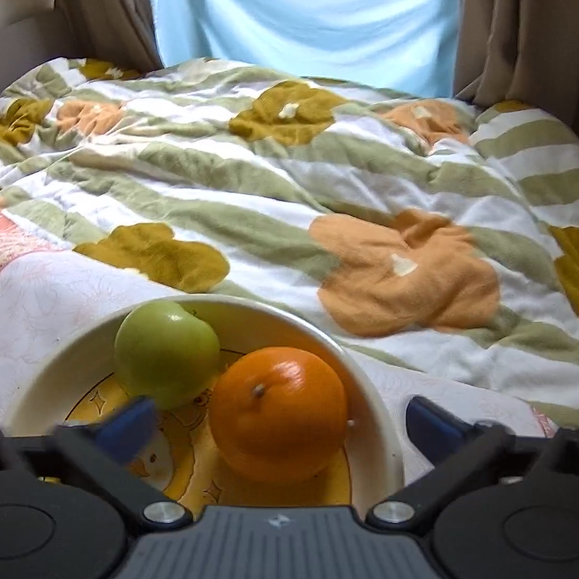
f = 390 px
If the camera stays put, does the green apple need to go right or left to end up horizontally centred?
right
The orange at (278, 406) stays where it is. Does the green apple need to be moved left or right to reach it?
right
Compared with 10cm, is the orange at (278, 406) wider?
no
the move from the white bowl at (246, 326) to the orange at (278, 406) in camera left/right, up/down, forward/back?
right 1.7cm, then down 2.8cm, then back 6.3cm
